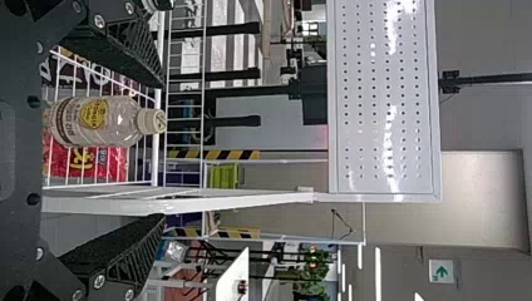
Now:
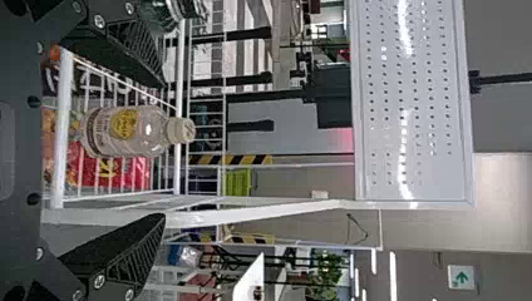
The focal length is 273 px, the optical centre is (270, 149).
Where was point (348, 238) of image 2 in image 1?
[332, 233]
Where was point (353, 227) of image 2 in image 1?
[337, 222]
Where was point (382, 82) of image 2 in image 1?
[356, 78]
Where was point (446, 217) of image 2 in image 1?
[427, 213]
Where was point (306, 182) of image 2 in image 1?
[293, 178]
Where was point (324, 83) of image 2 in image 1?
[310, 80]
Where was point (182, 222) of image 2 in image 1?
[150, 210]
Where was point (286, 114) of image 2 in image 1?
[273, 110]
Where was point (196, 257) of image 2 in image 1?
[182, 252]
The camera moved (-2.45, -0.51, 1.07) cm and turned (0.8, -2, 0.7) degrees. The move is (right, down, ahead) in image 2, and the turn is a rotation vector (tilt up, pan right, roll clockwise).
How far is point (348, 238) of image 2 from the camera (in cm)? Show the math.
Same point in image 1: (332, 233)
Lens distortion: small
Without the rotation = (332, 233) rotated by (-0.8, 2, -0.7) degrees = (343, 237)
Disparity in x = 343 - 348 = -5 px, too small to triangulate
Depth by eye ~ 196.5 cm
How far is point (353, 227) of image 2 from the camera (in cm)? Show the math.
Same point in image 1: (337, 222)
Lens distortion: small
Without the rotation = (337, 222) rotated by (-0.8, 2, -0.7) degrees = (348, 226)
Disparity in x = 348 - 353 = -5 px, too small to triangulate
Depth by eye ~ 197.3 cm
